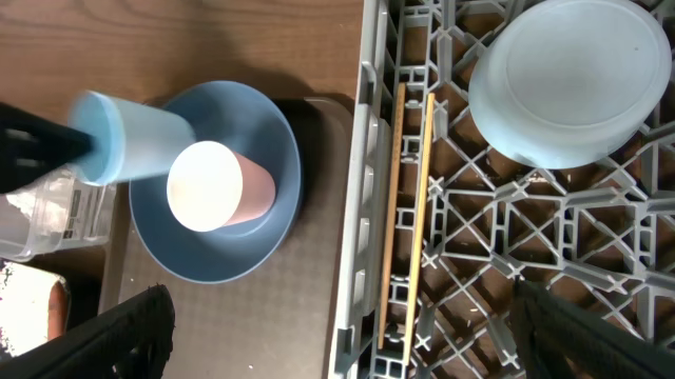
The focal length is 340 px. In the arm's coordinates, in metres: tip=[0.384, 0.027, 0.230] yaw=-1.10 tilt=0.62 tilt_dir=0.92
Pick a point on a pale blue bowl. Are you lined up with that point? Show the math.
Pale blue bowl: pixel (570, 79)
Spot straight below the gripper: (410, 256)
Gap right in the image ≈ 0.107 m
Gap up in the image ≈ 0.116 m
Image right, in the arm's axes = (cos(yaw), sin(yaw)) = (cos(-1.10), sin(-1.10)) = (0.454, -0.891)
Image up, in the arm's axes = (-sin(yaw), cos(yaw)) = (0.891, 0.454)
Move = gap right · image right + gap up · image up = 0.107 · (0.454, -0.891) + 0.116 · (0.891, 0.454) = (0.152, -0.043) m
Target = tip + move = (0.384, 0.027) + (0.152, -0.043) = (0.536, -0.016) m
Length of the move = √(0.152² + (-0.043)²) = 0.158 m
Lined up (within 0.02 m)? 0.158 ≥ 0.02, so no
